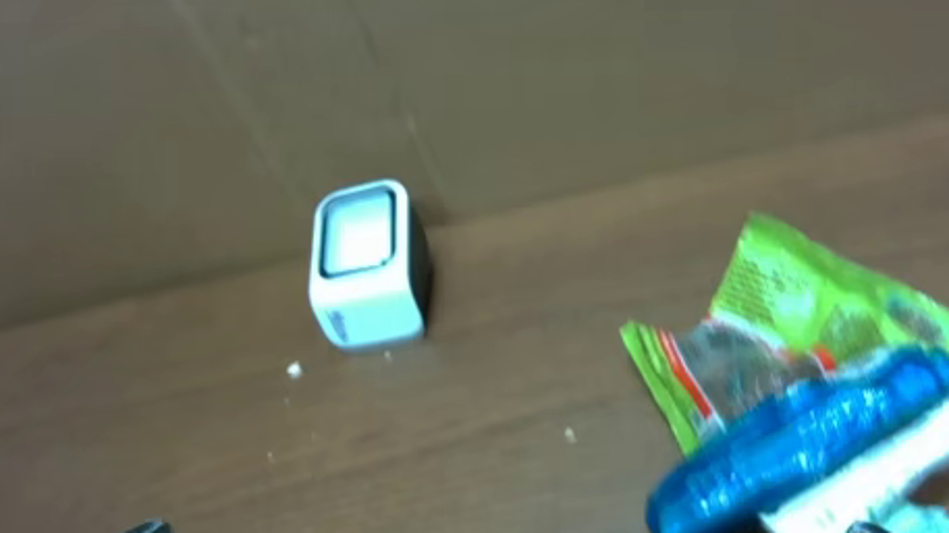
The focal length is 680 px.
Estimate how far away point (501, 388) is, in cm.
51.2
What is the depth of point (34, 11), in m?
0.558
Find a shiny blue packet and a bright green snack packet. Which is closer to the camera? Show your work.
Shiny blue packet: at (808, 428), depth: about 35.1 cm
Bright green snack packet: at (808, 307), depth: about 42.8 cm
Compare the depths: 35.1 < 42.8
Answer: shiny blue packet
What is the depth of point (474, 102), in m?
0.601
